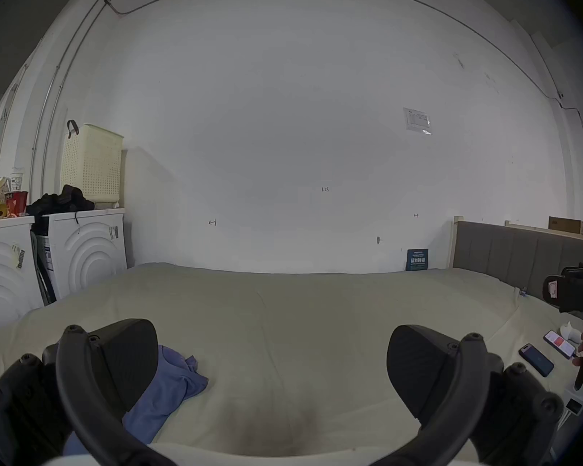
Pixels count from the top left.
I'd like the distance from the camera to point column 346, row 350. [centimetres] Its depth is about 45.9 cm.
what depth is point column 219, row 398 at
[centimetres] Maybe 28.4 cm.
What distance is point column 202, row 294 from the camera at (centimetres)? I'd say 75.3 cm.
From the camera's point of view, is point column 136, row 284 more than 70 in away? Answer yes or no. no
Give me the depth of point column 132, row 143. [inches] It's about 41.6 in away.
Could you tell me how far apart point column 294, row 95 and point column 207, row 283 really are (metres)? That's roughly 1.159 m.
